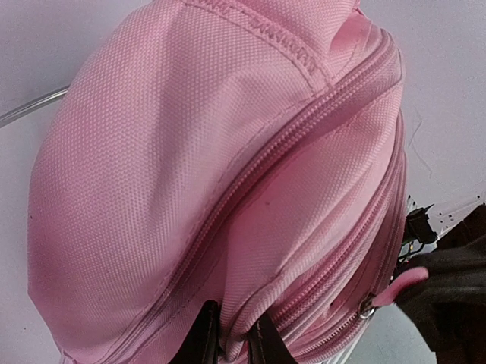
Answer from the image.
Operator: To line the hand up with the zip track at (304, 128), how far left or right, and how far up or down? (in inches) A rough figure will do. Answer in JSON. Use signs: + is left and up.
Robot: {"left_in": -1, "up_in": 3}
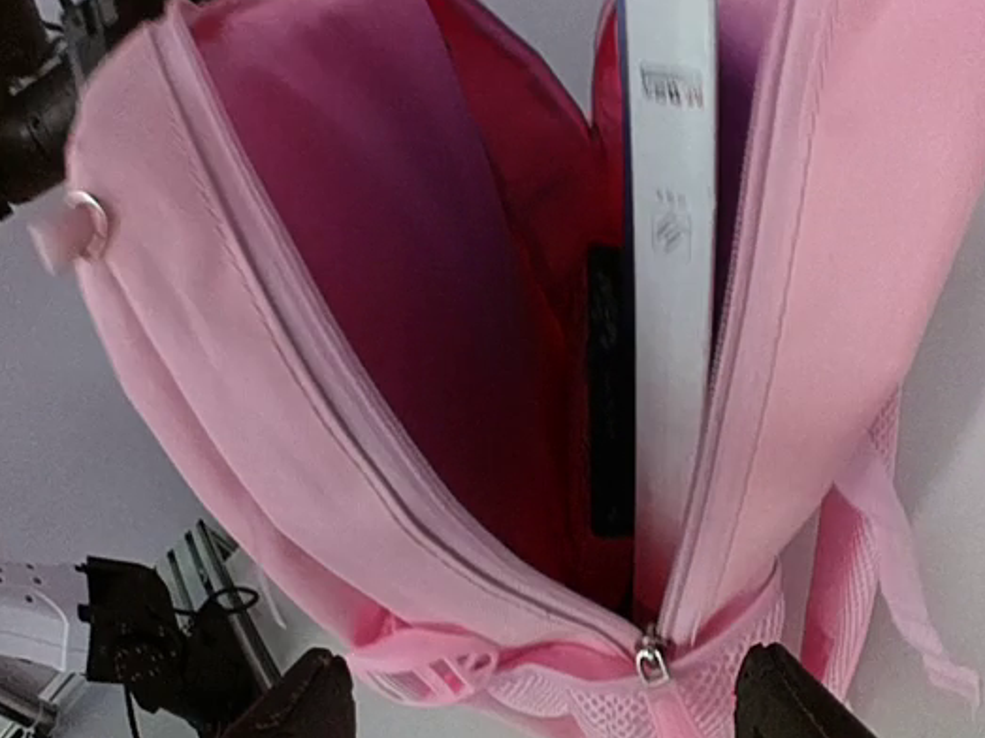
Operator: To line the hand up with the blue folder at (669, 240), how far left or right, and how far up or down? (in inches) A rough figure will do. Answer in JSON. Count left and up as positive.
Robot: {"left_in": -1, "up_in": 2}
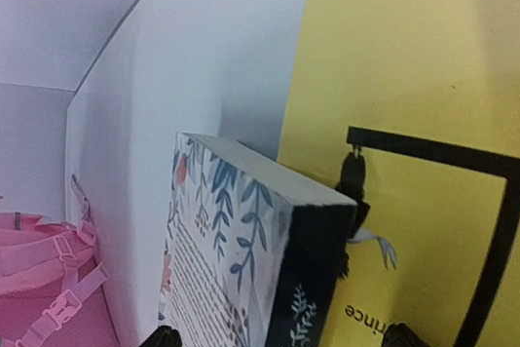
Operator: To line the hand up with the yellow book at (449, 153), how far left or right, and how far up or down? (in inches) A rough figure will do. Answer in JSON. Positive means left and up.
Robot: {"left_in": -2, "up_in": 2}
